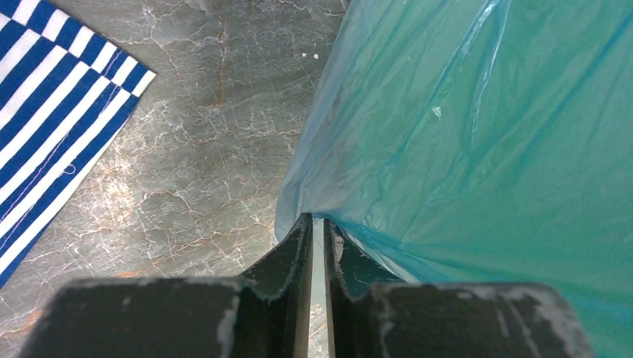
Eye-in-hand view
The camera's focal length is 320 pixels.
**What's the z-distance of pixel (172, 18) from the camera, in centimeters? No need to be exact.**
approximately 15 centimeters

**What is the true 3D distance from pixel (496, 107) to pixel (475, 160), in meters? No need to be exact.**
approximately 0.04 meters

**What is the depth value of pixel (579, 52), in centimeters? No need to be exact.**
approximately 20 centimeters

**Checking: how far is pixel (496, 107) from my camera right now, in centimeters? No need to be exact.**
approximately 21 centimeters

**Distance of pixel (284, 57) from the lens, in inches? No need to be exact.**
approximately 7 inches

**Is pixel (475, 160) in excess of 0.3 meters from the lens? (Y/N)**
N

